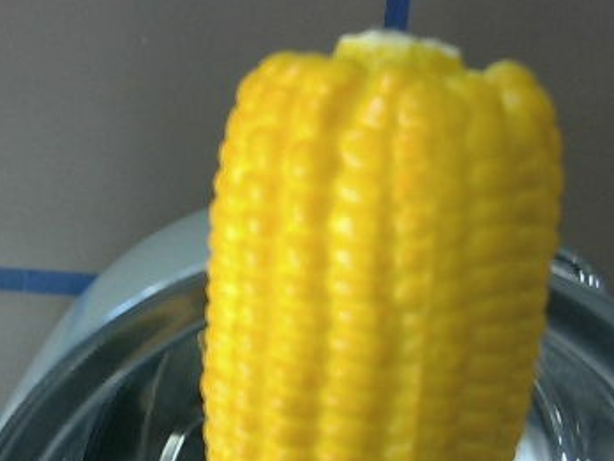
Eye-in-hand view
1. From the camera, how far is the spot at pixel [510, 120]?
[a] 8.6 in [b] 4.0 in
[b]
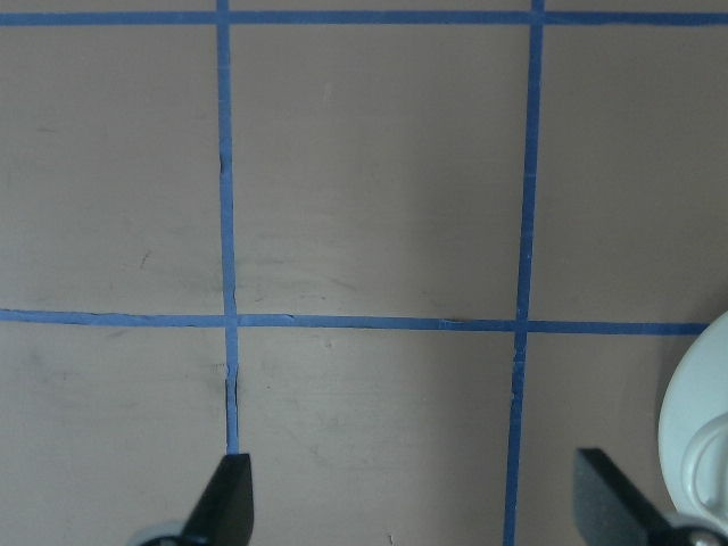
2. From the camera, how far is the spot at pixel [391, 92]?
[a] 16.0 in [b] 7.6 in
[a]
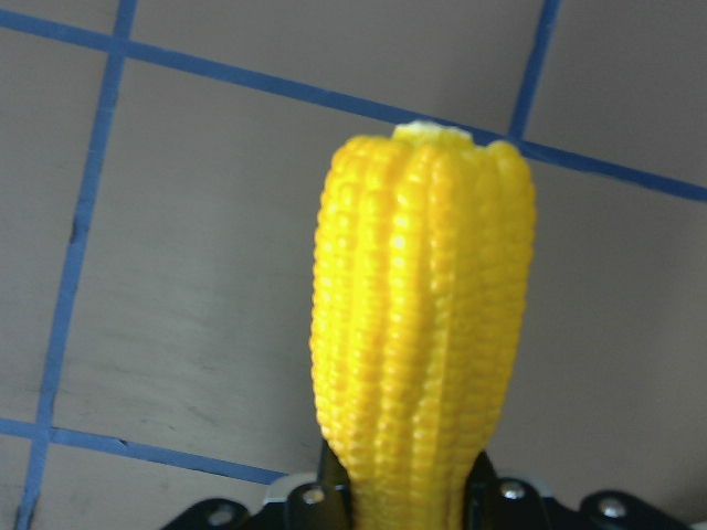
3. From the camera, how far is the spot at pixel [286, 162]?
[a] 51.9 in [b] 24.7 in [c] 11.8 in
[c]
